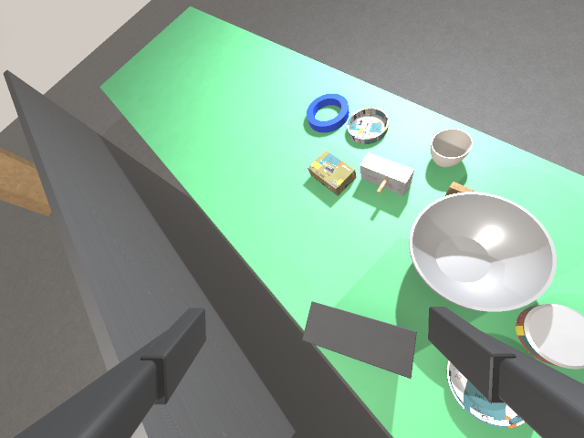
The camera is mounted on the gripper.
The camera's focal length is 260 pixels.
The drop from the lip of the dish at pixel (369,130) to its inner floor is 0.017 m.
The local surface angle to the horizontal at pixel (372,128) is 0 degrees.
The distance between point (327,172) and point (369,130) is 0.164 m.
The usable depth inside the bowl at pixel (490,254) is 0.077 m.
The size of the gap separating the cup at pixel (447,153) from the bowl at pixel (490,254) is 0.093 m.
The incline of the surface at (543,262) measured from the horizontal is 78 degrees.
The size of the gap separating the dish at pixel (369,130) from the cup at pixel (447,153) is 0.109 m.
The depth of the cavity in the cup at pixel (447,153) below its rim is 0.048 m.
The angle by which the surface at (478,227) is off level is 43 degrees.
